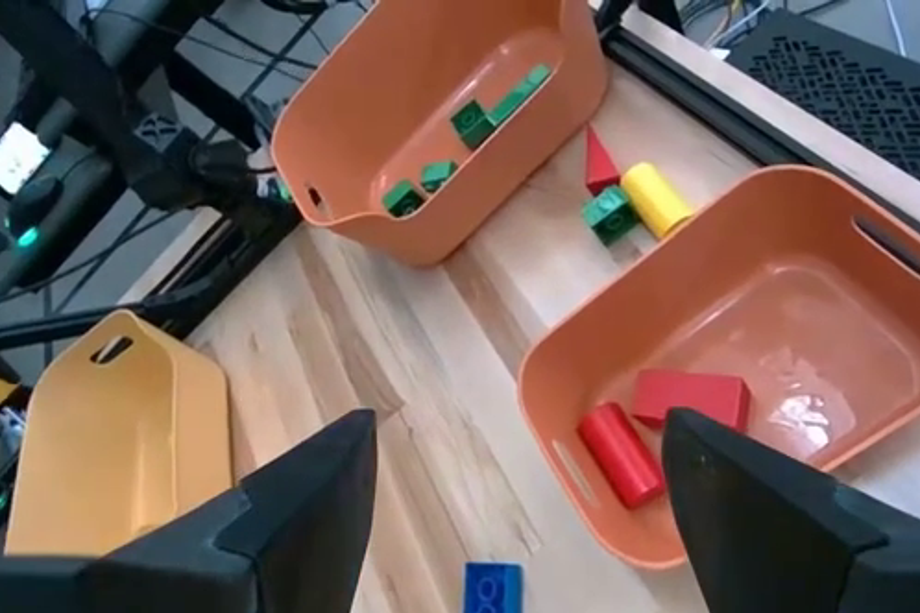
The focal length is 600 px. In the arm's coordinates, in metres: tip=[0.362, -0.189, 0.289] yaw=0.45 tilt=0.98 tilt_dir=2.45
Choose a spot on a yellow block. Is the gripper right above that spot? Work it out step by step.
Yellow block: pixel (662, 209)
Where the gripper would land: (757, 585)
Offset right in the picture ~ -0.005 m
Offset up in the picture ~ 0.234 m
Picture right, in the arm's axes = (cos(yaw), sin(yaw)) = (cos(0.45), sin(0.45)) = (0.900, 0.435)
Picture up, in the arm's axes = (-sin(yaw), cos(yaw)) = (-0.435, 0.900)
Move = offset right * picture right + offset up * picture up = -0.005 * (0.900, 0.435) + 0.234 * (-0.435, 0.900) = (-0.106, 0.208) m
Goal = tip + move = (0.362, -0.189) + (-0.106, 0.208) = (0.256, 0.019) m
Length of the move = sqrt((-0.106)**2 + 0.208**2) = 0.233 m
Lined up (within 0.02 m)? 0.233 >= 0.02, so no
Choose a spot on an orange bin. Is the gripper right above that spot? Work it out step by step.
Orange bin: pixel (797, 296)
Where the gripper would land: (757, 585)
Offset right in the picture ~ 0.059 m
Offset up in the picture ~ 0.158 m
Picture right, in the arm's axes = (cos(yaw), sin(yaw)) = (cos(0.45), sin(0.45)) = (0.900, 0.435)
Picture up, in the arm's axes = (-sin(yaw), cos(yaw)) = (-0.435, 0.900)
Move = offset right * picture right + offset up * picture up = 0.059 * (0.900, 0.435) + 0.158 * (-0.435, 0.900) = (-0.016, 0.168) m
Goal = tip + move = (0.362, -0.189) + (-0.016, 0.168) = (0.346, -0.021) m
Length of the move = sqrt((-0.016)**2 + 0.168**2) = 0.169 m
Lined up (within 0.02 m)? 0.169 >= 0.02, so no
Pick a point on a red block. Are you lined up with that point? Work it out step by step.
Red block: pixel (712, 394)
Where the gripper would land: (757, 585)
Offset right in the picture ~ 0.002 m
Offset up in the picture ~ 0.099 m
Picture right, in the arm's axes = (cos(yaw), sin(yaw)) = (cos(0.45), sin(0.45)) = (0.900, 0.435)
Picture up, in the arm's axes = (-sin(yaw), cos(yaw)) = (-0.435, 0.900)
Move = offset right * picture right + offset up * picture up = 0.002 * (0.900, 0.435) + 0.099 * (-0.435, 0.900) = (-0.041, 0.090) m
Goal = tip + move = (0.362, -0.189) + (-0.041, 0.090) = (0.321, -0.099) m
Length of the move = sqrt((-0.041)**2 + 0.090**2) = 0.099 m
Lined up (within 0.02 m)? 0.099 >= 0.02, so no
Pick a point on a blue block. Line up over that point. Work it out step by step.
Blue block: pixel (494, 578)
Where the gripper would land: (757, 585)
Offset right in the picture ~ -0.153 m
Offset up in the picture ~ 0.010 m
Picture right, in the arm's axes = (cos(yaw), sin(yaw)) = (cos(0.45), sin(0.45)) = (0.900, 0.435)
Picture up, in the arm's axes = (-sin(yaw), cos(yaw)) = (-0.435, 0.900)
Move = offset right * picture right + offset up * picture up = -0.153 * (0.900, 0.435) + 0.010 * (-0.435, 0.900) = (-0.142, -0.058) m
Goal = tip + move = (0.362, -0.189) + (-0.142, -0.058) = (0.220, -0.247) m
Length of the move = sqrt((-0.142)**2 + (-0.058)**2) = 0.153 m
Lined up before moving (within 0.02 m)? 0.153 >= 0.02, so no
